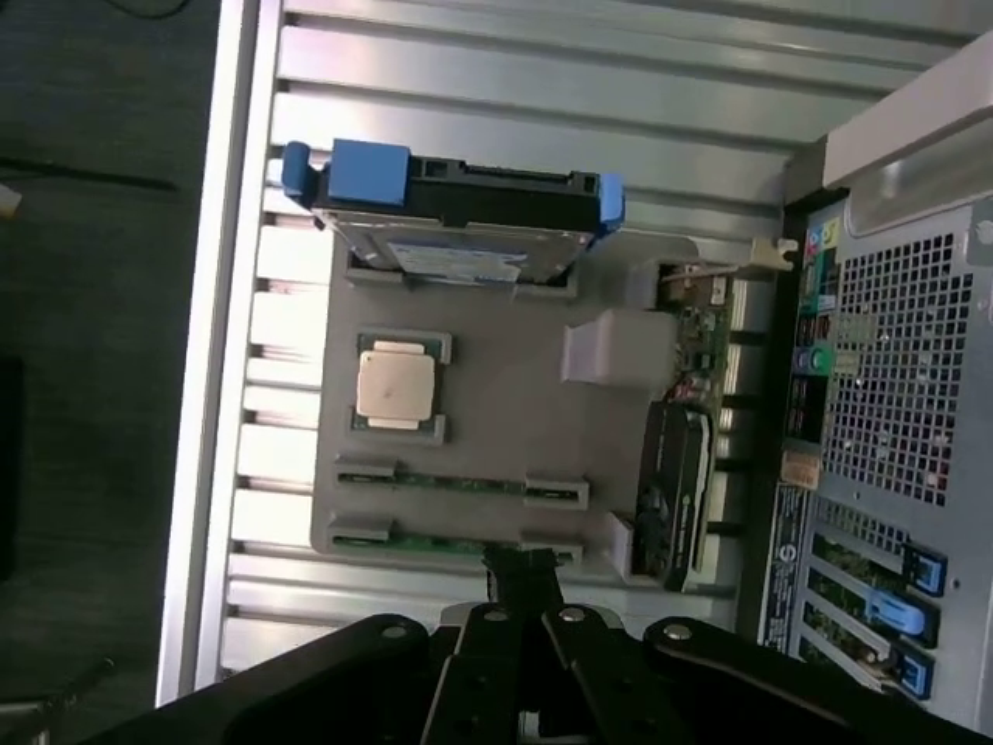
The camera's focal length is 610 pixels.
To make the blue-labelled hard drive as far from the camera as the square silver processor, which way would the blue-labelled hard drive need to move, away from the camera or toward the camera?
away from the camera
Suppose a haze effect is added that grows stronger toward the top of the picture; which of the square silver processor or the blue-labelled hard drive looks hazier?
the blue-labelled hard drive
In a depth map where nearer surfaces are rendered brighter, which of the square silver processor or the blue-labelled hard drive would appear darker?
the square silver processor
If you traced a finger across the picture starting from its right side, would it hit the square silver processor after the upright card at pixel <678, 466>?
yes
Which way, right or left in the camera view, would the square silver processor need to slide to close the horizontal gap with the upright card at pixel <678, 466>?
right
